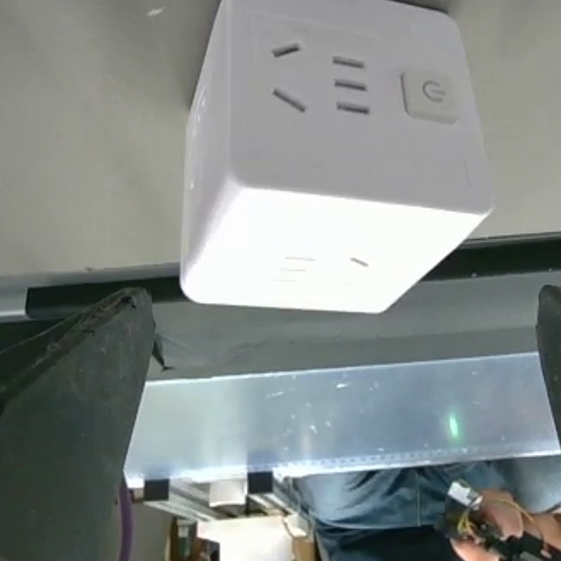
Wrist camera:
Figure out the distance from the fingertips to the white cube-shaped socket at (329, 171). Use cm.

3.3

